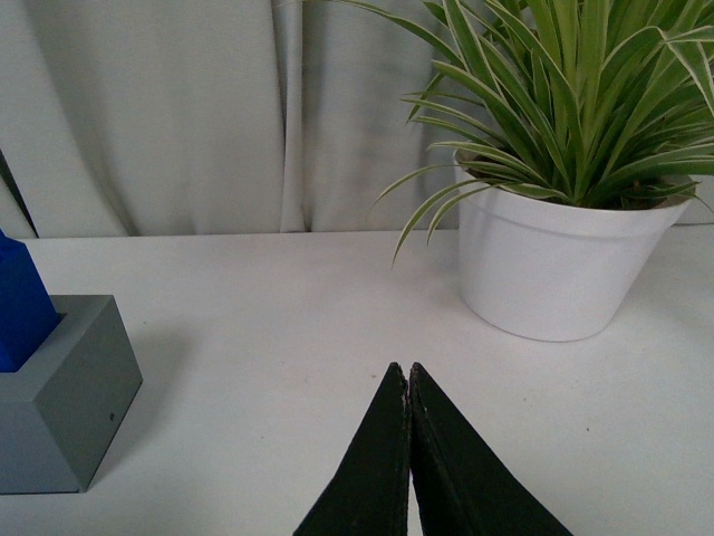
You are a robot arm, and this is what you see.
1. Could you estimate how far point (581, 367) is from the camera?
35.7 centimeters
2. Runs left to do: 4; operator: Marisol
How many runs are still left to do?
4 runs
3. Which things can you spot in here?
Potted plant, grey and blue object, pale curtain, white surface, black gripper
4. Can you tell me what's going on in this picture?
A dark pointed gripper reaches over a white surface with a potted plant on the right and a grey block-like object with a blue part on the left.
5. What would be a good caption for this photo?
A leafy potted plant stands on a white surface in front of a pale curtain.
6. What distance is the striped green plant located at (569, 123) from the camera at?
31.3 centimeters
